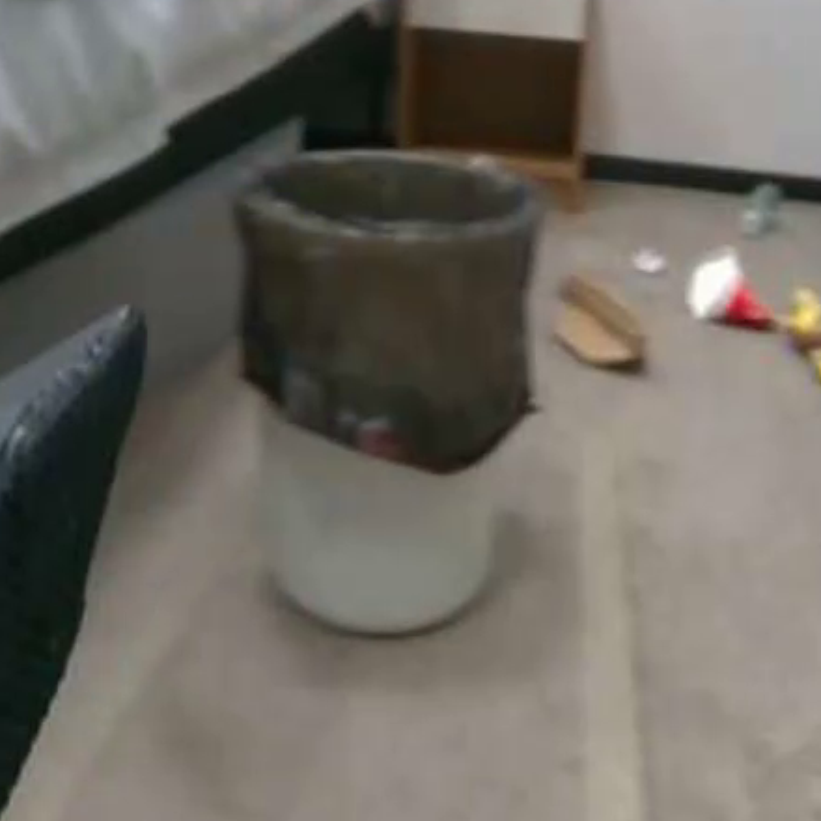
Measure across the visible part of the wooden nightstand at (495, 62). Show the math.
Real size ≈ 39.5 cm
Endpoints: (399, 57), (587, 68)
Apparent size = √((587 - 399)² + (68 - 57)²) = 188 px
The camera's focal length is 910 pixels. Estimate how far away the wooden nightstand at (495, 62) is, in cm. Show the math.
Distance = focal length · real size / apparent size = 910 · 39.5 / 188 = 191.2 cm
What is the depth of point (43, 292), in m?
0.868
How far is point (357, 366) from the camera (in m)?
0.645
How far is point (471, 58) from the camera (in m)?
1.948
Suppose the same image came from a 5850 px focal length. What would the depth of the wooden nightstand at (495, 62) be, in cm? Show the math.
Distance = focal length · real size / apparent size = 5850 · 39.5 / 188 = 1229.1 cm
